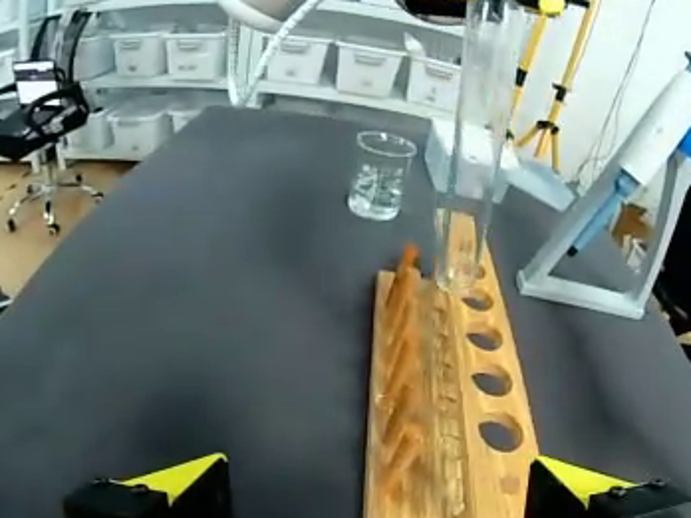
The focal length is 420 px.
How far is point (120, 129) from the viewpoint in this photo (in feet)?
6.18

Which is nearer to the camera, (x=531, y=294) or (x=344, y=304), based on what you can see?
(x=344, y=304)

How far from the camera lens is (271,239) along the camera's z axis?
0.41m

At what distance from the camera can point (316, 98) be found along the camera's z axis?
6.612ft

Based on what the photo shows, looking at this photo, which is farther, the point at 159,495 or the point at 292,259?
the point at 292,259

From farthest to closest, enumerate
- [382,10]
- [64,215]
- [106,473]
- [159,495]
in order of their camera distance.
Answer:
[64,215] → [382,10] → [106,473] → [159,495]

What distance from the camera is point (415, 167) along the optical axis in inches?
23.94

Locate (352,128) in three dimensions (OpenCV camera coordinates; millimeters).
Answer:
(9, -231, 713)

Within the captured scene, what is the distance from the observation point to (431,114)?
1.83 meters

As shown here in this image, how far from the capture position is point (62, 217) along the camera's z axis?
1693mm

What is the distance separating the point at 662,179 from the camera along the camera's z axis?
215.1cm

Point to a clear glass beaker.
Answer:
[382, 173]

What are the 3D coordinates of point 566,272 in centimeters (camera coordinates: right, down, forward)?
(25.8, 1.0, 44.3)

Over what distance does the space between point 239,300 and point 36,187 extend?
2218 mm

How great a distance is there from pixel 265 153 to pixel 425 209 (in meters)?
0.24

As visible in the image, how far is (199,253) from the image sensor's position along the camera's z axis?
0.38 m

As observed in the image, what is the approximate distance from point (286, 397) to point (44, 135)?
1700 millimetres

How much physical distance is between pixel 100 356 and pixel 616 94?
2.73 meters
